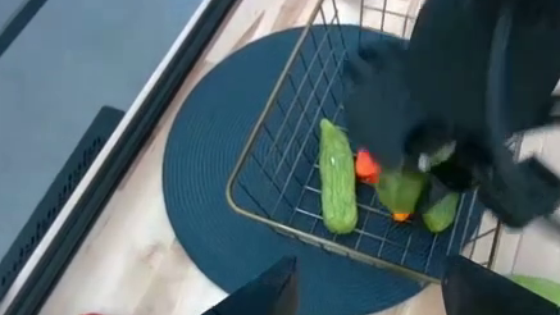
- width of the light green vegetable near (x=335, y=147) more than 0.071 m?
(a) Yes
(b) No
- (b)
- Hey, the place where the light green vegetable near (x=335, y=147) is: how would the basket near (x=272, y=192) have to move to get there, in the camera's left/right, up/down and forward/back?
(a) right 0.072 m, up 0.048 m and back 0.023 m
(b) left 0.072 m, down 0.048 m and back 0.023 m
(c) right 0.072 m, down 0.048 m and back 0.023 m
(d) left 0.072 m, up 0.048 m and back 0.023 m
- (a)
